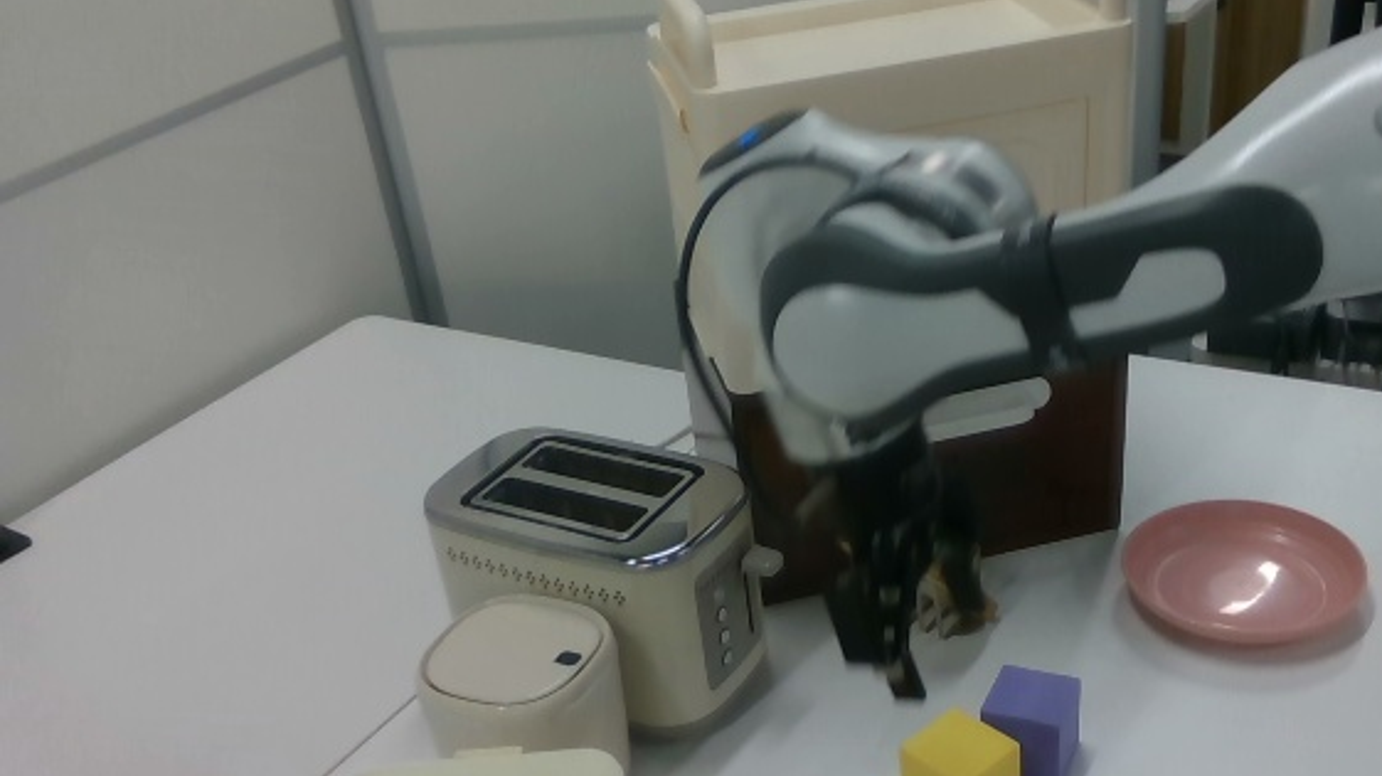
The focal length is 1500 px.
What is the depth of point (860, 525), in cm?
87.3
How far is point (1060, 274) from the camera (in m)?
0.64
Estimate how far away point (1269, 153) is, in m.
0.61
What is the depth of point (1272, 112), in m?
0.63
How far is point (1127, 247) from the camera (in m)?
0.63
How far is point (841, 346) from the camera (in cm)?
68.7
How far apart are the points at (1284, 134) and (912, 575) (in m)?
0.36
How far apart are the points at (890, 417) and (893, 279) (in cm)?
7.3
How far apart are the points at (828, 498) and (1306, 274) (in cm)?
33.0
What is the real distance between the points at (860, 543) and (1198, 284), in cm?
30.7
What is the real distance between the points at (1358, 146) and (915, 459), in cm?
32.8
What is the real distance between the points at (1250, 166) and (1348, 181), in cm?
3.9
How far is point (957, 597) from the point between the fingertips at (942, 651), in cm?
4.5
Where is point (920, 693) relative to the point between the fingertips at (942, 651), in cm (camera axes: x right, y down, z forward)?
-1.8, 2.1, -4.1
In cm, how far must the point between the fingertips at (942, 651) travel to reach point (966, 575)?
5.2
